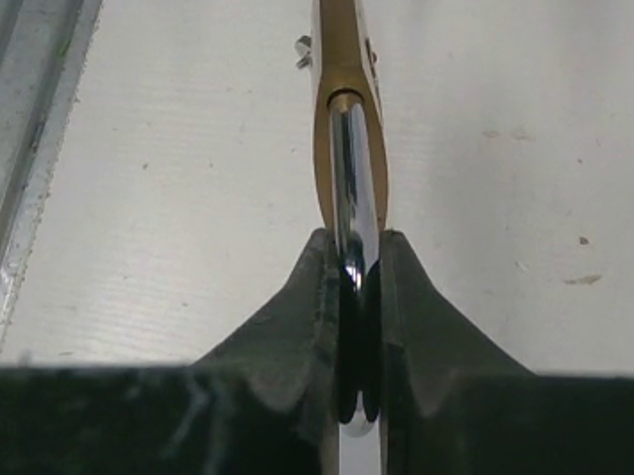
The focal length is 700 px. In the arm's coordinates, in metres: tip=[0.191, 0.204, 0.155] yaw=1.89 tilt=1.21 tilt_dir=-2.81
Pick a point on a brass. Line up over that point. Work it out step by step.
Brass: at (342, 54)
Going straight down, the gripper lands at: (373, 321)
Offset right in the picture ≈ -0.005 m
Offset up in the picture ≈ 0.045 m
Picture right, in the arm's axes = (cos(yaw), sin(yaw)) = (cos(1.89), sin(1.89)) = (-0.314, 0.949)
Picture up, in the arm's axes = (-sin(yaw), cos(yaw)) = (-0.949, -0.314)
Move = offset right * picture right + offset up * picture up = -0.005 * (-0.314, 0.949) + 0.045 * (-0.949, -0.314) = (-0.041, -0.019) m
New position = tip + move = (0.191, 0.204) + (-0.041, -0.019) = (0.150, 0.185) m
Distance to move = sqrt((-0.041)^2 + (-0.019)^2) = 0.045 m
Lined up already (within 0.02 m)? 0.045 >= 0.02, so no
